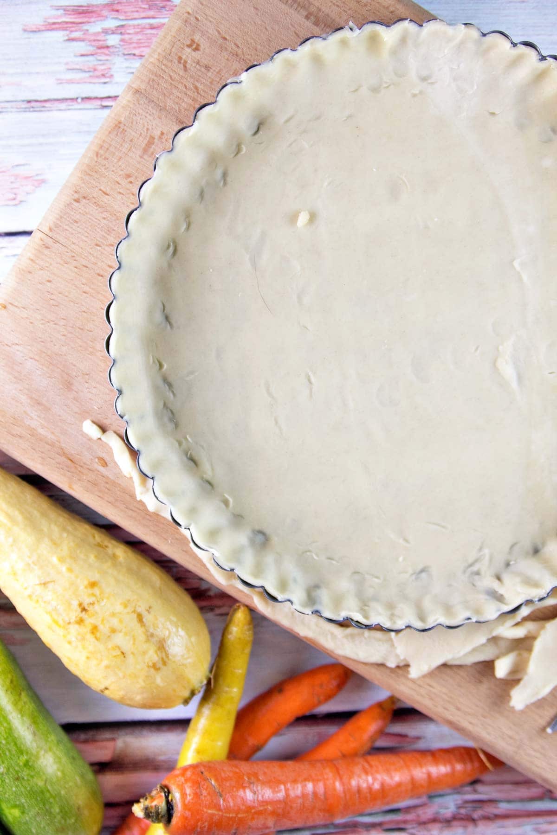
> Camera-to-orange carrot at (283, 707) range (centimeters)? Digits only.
46.7
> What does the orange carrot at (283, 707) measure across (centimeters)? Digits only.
1.8
